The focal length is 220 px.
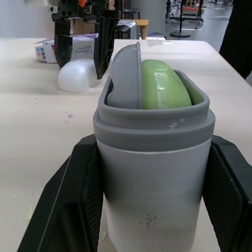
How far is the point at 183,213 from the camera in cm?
7.9

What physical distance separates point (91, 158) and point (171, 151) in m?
0.026

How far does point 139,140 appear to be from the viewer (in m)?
0.066

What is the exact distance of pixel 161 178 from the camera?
0.071m

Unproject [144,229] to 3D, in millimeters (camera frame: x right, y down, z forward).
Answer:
(7, 38, 80)

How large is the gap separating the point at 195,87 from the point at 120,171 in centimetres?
4.1

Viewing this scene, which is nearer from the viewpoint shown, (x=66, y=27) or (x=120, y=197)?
(x=120, y=197)

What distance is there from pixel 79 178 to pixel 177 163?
30 millimetres

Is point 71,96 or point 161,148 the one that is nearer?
point 161,148

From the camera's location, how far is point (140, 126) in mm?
66

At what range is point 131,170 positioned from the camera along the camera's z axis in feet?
0.234

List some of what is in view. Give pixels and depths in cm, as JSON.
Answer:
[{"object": "gray inner plate", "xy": [124, 76], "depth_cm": 7.5}, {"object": "soap case", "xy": [152, 182], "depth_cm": 7.2}]

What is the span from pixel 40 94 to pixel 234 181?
27.4cm

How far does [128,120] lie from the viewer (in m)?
0.066

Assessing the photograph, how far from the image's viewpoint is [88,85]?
0.295 metres

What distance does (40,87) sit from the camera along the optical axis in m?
0.309

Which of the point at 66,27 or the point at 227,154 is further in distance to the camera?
the point at 66,27

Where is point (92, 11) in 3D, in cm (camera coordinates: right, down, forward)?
(-4.0, -13.8, 26.4)
